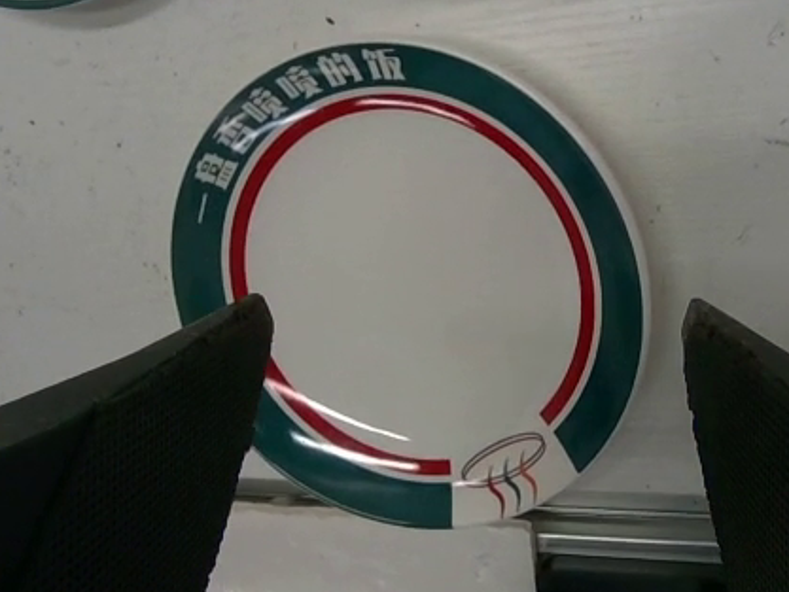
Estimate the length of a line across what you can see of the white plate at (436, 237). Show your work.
True span ≈ 19.7 cm
Edges: (290, 61), (543, 501)
Apparent span = sqrt((543 - 290)^2 + (501 - 61)^2) = 508 px
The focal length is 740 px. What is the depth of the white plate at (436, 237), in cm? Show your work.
Distance = focal length * true span / apparent span = 740 * 19.7 / 508 = 28.7 cm
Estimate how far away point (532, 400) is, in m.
0.31
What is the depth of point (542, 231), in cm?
29.5
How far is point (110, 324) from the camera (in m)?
0.36
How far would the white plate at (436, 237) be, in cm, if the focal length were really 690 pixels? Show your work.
Distance = focal length * true span / apparent span = 690 * 19.7 / 508 = 26.8 cm
